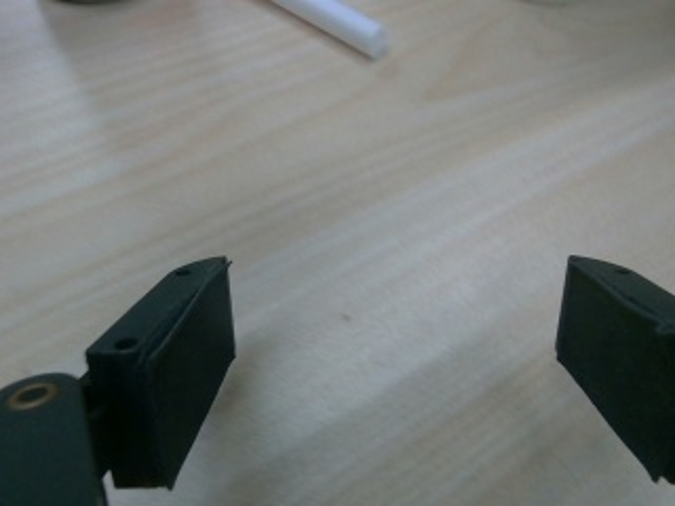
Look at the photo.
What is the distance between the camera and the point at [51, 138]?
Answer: The depth is 5.8 inches.
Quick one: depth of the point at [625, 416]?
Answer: It's roughly 3.0 inches from the lens.
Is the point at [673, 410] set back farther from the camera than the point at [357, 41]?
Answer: No.
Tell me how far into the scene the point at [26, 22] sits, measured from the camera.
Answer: Estimated at 7.0 inches.
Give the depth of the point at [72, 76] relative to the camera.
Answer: The camera is 6.4 inches from the point at [72, 76].
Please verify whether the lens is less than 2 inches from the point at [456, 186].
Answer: No.
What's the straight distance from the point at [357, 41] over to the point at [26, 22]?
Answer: My estimate is 4.9 inches.
